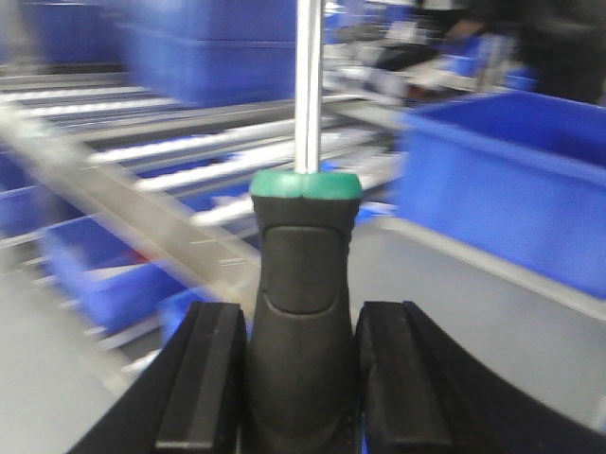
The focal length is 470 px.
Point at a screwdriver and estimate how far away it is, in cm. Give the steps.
Position in the image: (301, 357)
Opposite edges: (258, 226), (352, 227)
Size in the image = sqrt((352 - 258)^2 + (227 - 226)^2) = 94 px
True size: about 2.0 cm
Depth = focal length * true size / size in the image = 470 * 2.0 / 94 = 10.0 cm
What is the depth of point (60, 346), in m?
1.324
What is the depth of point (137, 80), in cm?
132.9
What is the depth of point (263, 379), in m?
0.101
